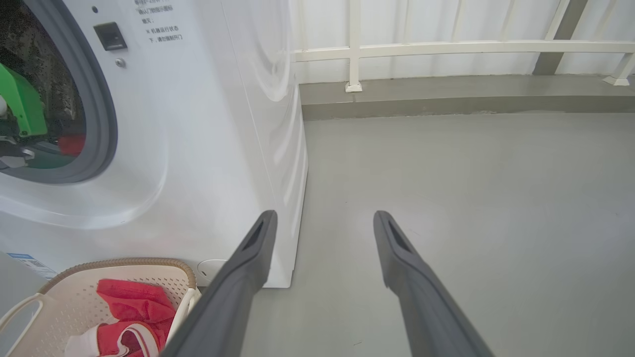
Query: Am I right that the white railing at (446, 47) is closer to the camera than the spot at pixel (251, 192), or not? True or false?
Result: False.
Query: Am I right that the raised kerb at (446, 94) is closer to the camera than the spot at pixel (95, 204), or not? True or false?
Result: False.
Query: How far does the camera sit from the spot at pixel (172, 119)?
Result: 25.6 cm.
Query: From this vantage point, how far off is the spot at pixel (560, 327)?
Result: 44.1 cm.
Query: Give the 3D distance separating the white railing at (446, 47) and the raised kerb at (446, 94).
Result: 19.5 cm.
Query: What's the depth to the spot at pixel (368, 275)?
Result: 55.5 cm.
